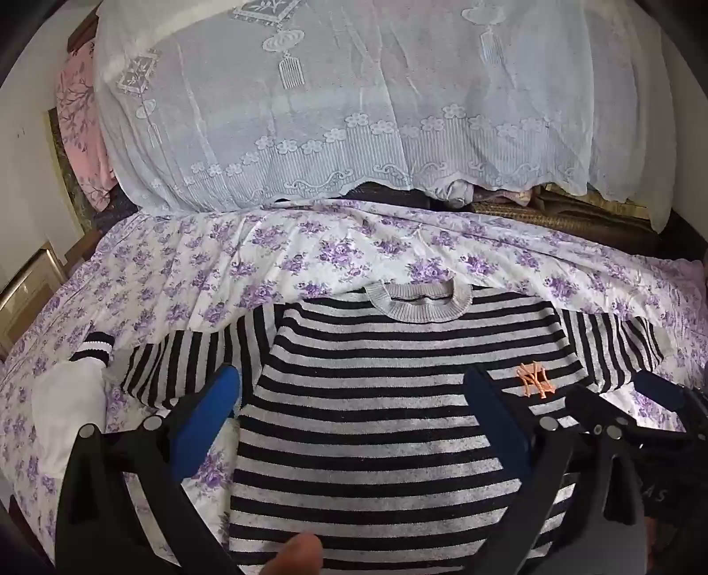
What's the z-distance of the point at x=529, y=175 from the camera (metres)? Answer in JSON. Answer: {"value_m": 0.476}
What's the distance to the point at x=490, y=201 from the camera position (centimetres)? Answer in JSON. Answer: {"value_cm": 58.1}
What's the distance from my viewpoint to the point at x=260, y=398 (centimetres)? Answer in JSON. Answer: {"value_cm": 26.7}
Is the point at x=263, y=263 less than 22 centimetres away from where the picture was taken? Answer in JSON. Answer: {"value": false}
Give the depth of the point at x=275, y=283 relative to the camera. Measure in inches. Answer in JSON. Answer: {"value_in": 16.5}
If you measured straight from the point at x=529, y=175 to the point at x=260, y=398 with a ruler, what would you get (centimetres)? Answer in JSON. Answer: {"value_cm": 65.7}
